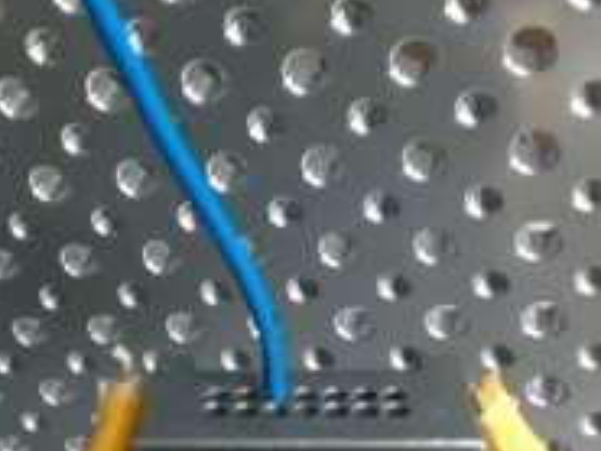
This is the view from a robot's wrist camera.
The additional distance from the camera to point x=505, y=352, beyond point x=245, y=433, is 0.103 meters.
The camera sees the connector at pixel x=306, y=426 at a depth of 0.113 meters.
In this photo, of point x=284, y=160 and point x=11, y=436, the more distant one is point x=11, y=436.
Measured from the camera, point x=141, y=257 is 0.215 meters away.
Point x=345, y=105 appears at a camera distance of 0.185 meters.
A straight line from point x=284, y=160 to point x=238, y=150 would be 0.009 meters long.
